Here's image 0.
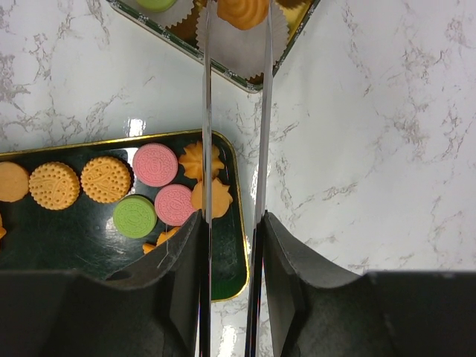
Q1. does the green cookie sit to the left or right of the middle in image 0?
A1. Left

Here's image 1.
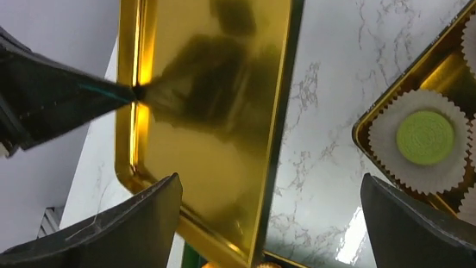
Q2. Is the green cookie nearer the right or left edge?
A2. Right

